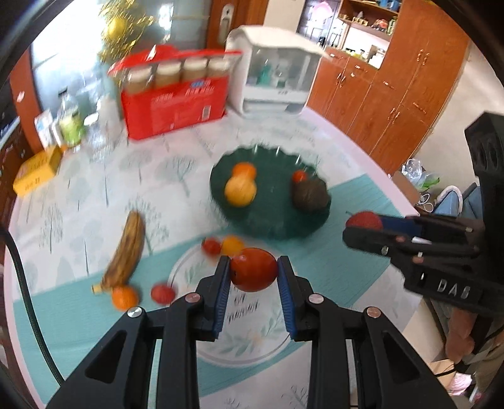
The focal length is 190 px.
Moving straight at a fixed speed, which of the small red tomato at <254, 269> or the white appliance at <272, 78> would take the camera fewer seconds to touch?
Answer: the small red tomato
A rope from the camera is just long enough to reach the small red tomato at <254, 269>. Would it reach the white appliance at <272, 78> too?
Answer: no
